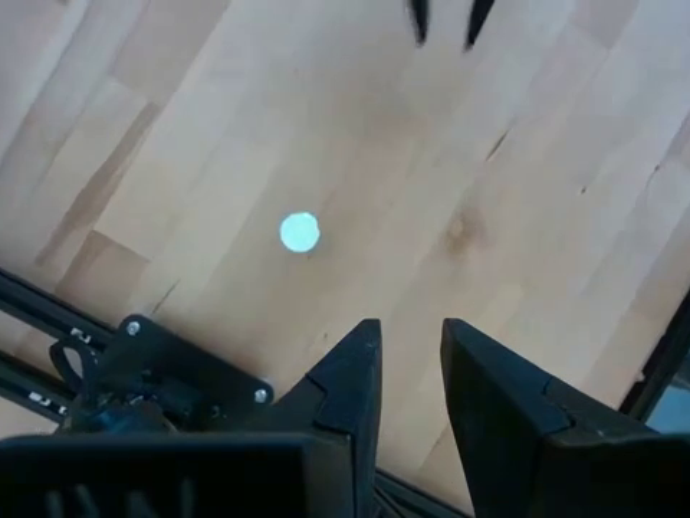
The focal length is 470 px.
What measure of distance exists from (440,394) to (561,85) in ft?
0.94

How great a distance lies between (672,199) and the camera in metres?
0.41

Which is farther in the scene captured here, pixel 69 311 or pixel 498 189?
pixel 498 189

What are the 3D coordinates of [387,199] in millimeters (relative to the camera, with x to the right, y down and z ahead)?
(35, -49, 381)

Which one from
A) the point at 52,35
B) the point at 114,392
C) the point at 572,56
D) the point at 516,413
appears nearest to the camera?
the point at 516,413

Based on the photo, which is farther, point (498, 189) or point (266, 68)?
point (498, 189)

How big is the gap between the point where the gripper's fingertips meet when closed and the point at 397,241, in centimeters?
27.9

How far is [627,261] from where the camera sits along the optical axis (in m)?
0.41

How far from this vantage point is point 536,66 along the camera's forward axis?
38.7 centimetres

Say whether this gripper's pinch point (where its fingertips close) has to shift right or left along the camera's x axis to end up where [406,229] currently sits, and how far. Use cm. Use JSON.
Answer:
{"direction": "right", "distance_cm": 3.6}

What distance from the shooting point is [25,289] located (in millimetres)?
340

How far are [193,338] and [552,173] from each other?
1.081 ft

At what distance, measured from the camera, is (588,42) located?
1.282 feet

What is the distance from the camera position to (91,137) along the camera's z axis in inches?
13.85

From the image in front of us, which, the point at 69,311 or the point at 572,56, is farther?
the point at 572,56

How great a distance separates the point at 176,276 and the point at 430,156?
225mm

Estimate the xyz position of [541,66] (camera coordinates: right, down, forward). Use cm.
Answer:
(16.7, -16.3, 38.8)

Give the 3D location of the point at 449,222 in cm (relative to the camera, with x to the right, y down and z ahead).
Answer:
(8.8, -3.1, 38.8)

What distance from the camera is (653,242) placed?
412 millimetres

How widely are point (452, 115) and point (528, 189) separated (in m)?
0.09

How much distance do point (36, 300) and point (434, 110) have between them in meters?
0.33

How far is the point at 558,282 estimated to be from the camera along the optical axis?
0.40m

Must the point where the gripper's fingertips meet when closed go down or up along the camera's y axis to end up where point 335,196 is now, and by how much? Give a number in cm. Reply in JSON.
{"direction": "up", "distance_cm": 7.0}

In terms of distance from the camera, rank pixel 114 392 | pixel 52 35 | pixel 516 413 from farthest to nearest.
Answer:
pixel 52 35, pixel 114 392, pixel 516 413

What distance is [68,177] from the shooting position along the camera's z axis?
35.2cm

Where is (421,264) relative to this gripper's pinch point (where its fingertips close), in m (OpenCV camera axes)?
(0.050, -0.016, 0.279)

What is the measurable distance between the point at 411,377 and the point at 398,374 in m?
0.01
